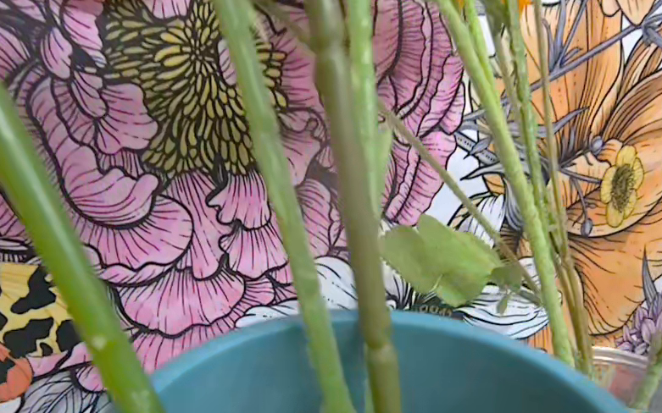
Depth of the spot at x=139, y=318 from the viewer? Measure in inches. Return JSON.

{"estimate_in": 12.3}

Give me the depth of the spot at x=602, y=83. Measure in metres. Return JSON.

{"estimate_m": 0.464}

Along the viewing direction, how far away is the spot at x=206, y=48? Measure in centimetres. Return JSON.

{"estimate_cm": 31.0}

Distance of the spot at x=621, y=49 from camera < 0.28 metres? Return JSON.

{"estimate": false}

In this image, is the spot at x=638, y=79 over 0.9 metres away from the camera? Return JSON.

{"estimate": false}

